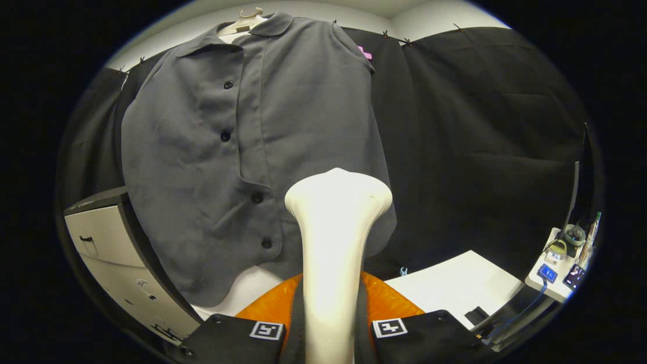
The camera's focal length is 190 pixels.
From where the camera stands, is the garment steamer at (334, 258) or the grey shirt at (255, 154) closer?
The garment steamer.
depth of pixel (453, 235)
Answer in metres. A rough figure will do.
0.86 m.
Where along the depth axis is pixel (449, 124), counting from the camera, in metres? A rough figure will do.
0.84 m.
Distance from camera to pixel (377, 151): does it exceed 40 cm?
No.
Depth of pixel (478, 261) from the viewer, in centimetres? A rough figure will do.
50 cm.
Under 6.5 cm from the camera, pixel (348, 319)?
No.
